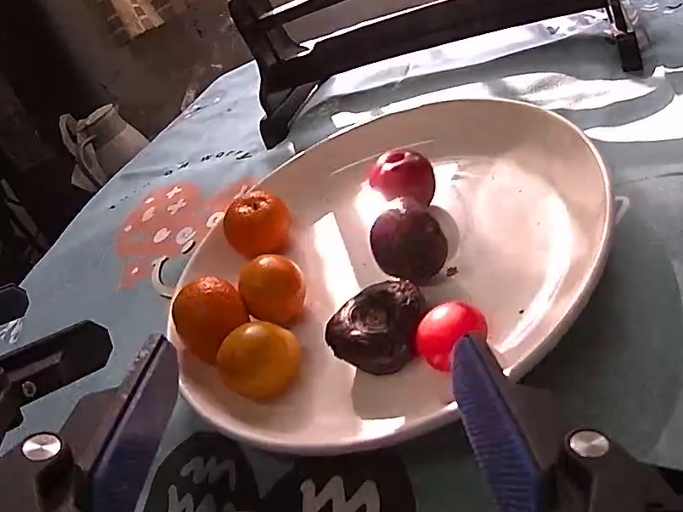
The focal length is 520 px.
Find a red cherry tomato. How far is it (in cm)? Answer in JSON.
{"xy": [445, 323], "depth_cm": 20.5}
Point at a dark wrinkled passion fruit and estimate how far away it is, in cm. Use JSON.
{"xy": [369, 331], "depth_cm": 22.4}
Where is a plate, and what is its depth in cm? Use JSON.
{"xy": [526, 197], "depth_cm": 27.5}
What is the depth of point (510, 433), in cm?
8.0
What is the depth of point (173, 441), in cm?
26.1
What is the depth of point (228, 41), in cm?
117.7
